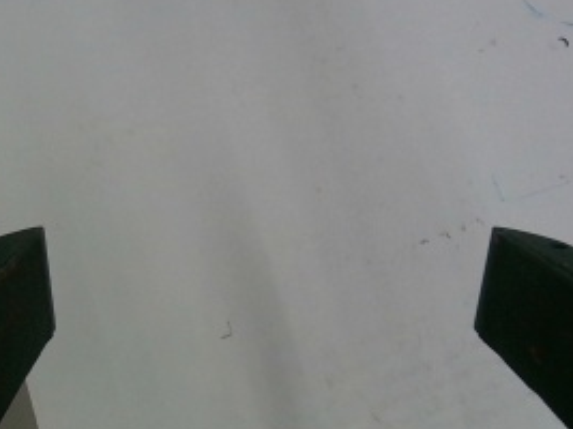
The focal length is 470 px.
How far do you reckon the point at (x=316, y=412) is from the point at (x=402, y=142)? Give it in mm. 141 mm
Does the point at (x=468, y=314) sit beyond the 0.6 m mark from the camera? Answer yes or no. no
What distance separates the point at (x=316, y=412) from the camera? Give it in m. 0.222 m
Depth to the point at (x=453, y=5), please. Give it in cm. 27.0 cm
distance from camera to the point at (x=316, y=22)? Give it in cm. 25.8 cm
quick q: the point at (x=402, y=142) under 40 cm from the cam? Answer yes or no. yes
